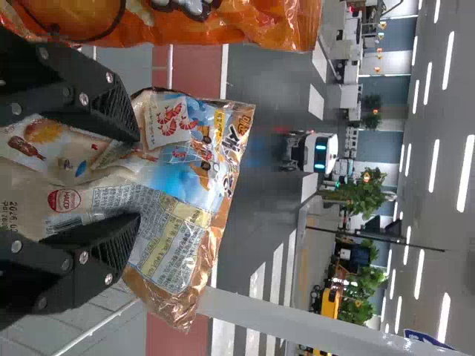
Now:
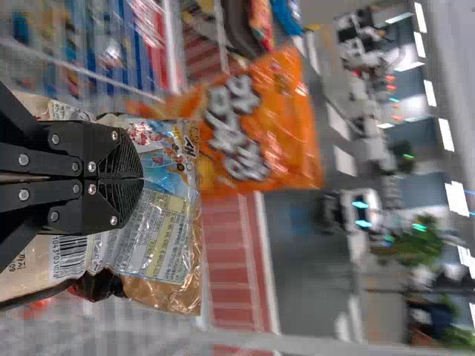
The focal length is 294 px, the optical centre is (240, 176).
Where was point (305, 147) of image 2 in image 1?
out of view
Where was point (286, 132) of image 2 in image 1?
out of view
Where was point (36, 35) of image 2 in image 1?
out of view
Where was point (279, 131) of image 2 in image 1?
out of view
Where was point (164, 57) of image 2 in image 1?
out of view
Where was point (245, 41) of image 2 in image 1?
out of view
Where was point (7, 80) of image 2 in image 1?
out of view
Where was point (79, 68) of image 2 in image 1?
out of view
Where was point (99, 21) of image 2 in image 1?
out of view
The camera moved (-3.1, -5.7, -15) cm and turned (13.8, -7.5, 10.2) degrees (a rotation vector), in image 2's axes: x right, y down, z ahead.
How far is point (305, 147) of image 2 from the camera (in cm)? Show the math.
Match in image 1: out of view, so can't triangulate
Depth ≈ 30.9 cm
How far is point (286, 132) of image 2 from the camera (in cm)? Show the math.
Match in image 1: out of view, so can't triangulate
Depth ≈ 30.8 cm
